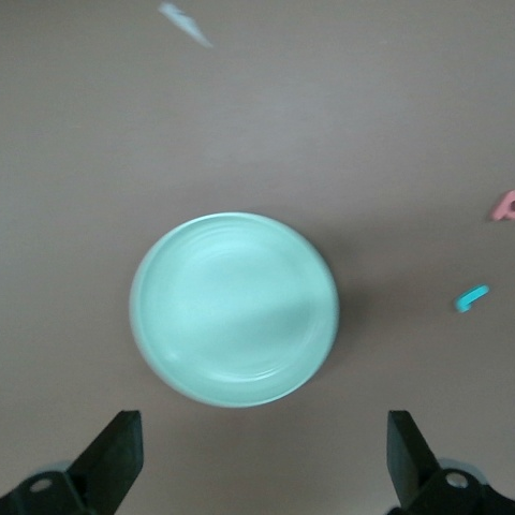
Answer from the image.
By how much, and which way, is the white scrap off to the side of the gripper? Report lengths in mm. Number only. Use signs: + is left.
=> 84
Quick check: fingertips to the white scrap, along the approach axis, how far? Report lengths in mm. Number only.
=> 236
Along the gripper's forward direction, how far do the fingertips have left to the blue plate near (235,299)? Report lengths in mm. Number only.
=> 258
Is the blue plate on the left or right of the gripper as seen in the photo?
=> left
